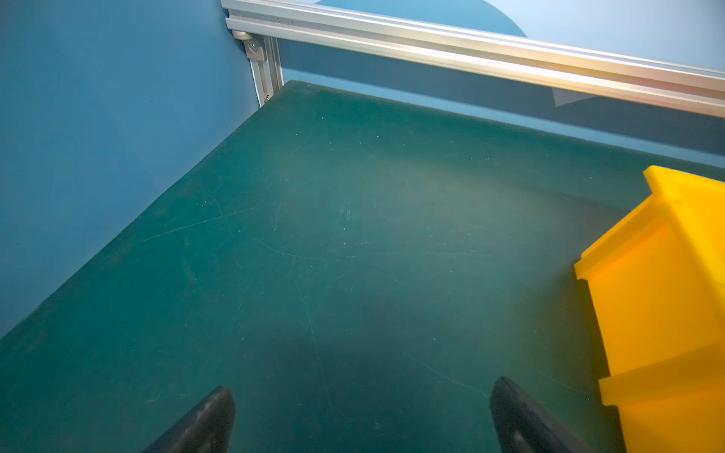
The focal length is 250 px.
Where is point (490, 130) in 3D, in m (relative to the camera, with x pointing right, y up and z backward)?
(0.179, 0.145, -0.342)

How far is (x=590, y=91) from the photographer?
11.06 inches

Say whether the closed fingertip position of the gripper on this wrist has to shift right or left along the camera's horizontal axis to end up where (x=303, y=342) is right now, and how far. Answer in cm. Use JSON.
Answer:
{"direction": "left", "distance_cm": 3.5}

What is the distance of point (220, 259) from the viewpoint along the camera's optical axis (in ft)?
0.657

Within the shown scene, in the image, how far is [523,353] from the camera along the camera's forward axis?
0.563 feet

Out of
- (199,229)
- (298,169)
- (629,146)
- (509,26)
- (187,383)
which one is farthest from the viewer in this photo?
(629,146)

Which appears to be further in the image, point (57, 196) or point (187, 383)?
point (57, 196)

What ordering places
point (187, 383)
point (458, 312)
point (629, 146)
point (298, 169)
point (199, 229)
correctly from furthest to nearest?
point (629, 146) → point (298, 169) → point (199, 229) → point (458, 312) → point (187, 383)

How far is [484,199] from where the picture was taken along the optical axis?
0.854 feet

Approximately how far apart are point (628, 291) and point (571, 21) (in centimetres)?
29.5

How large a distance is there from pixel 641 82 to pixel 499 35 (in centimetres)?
15.5

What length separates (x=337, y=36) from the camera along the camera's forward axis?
306 millimetres

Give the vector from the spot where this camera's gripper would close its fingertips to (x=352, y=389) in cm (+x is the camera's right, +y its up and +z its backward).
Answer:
(-0.2, -3.0, -5.9)

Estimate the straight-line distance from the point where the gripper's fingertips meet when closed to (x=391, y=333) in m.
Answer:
0.084

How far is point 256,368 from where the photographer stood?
157 mm

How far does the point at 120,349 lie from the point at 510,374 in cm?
24.8

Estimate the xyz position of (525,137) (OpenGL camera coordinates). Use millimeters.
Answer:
(223, 134, -337)

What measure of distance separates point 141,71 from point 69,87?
62 millimetres

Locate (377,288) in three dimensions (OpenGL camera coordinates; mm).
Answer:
(15, -31, -193)

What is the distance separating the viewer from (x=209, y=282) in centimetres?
18.9

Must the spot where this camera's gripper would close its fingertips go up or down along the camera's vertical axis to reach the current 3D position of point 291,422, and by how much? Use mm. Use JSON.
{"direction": "down", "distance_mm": 42}

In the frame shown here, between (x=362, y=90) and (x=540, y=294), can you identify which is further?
(x=362, y=90)

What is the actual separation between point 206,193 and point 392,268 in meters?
0.186

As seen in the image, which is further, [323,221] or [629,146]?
[629,146]

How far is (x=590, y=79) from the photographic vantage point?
10.95 inches

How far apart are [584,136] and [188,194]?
18.90 inches

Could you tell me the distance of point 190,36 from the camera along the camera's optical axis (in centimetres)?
28.1
